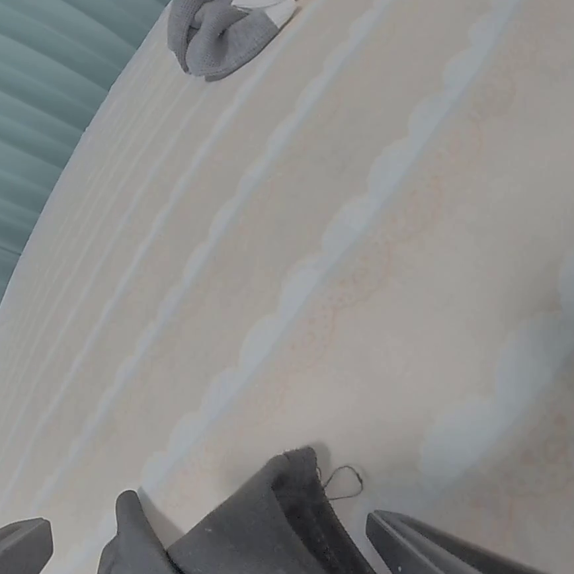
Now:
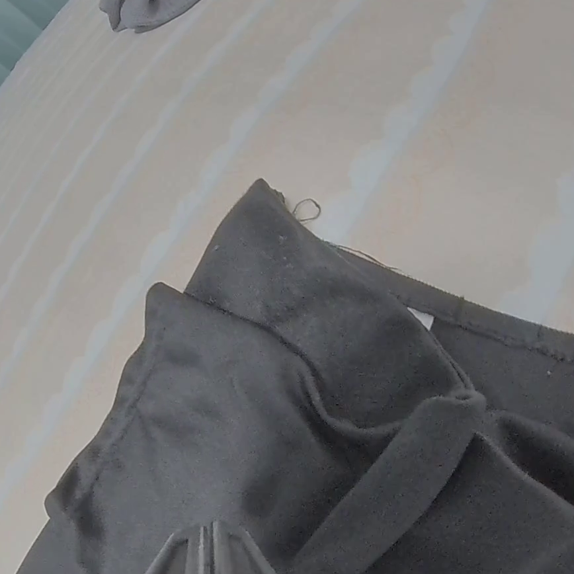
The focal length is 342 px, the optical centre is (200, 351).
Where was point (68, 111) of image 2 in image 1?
[137, 177]
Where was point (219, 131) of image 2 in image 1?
[269, 285]
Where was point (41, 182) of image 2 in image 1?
[107, 265]
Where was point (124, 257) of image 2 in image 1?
[157, 423]
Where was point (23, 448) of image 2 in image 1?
[67, 557]
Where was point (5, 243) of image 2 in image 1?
[74, 323]
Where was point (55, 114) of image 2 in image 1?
[127, 175]
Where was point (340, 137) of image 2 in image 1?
[422, 365]
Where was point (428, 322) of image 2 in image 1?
out of view
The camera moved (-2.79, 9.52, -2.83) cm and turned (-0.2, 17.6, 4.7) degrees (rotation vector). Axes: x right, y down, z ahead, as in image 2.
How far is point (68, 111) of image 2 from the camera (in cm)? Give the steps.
Same point in image 1: (137, 177)
Lens distortion: too large to triangulate
Depth by eye ≈ 31.6 cm
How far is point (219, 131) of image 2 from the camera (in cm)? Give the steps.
Same point in image 1: (269, 285)
Lens distortion: too large to triangulate
Depth by eye ≈ 17.3 cm
